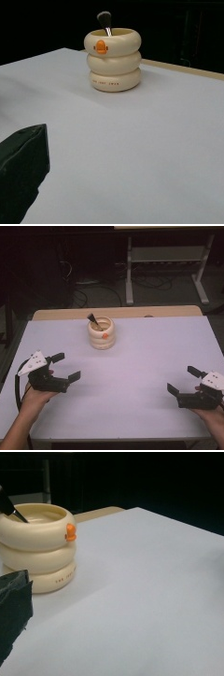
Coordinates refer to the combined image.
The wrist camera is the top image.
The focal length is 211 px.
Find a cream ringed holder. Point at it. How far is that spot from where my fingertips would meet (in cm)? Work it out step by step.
Where the fingertips would meet: pixel (142, 128), depth ≈ 11.2 cm
Cream ringed holder: pixel (113, 60), depth ≈ 35.5 cm
Ahead = object depth - fingertip depth = 35.5 - 11.2 = 24.3 cm
Right of the fingertips ≈ -3.0 cm
Down from the fingertips ≈ -10.0 cm
Distance = √(ahead² + right² + down²) = √(24.3² + (-3.0)² + (-10.0)²) = 26.4 cm
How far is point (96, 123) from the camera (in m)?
0.306
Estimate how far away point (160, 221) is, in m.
0.173
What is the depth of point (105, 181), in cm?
21.2
